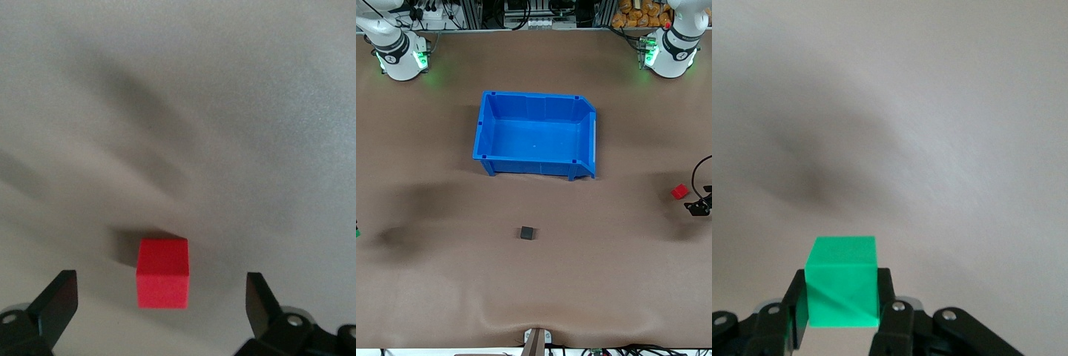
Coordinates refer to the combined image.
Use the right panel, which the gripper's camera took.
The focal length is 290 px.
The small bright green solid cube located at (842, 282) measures 3 cm across.
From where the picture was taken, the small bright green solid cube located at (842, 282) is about 13 cm away.
